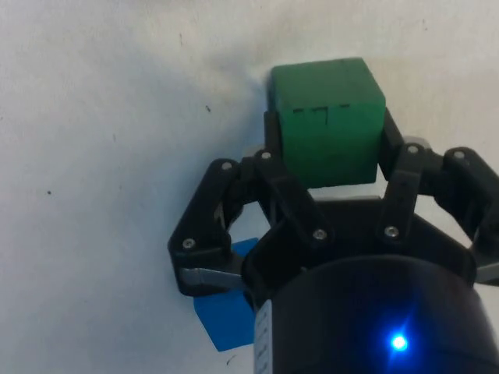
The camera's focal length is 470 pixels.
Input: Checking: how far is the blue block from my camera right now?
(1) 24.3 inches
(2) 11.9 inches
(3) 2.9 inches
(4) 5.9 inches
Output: (2) 11.9 inches
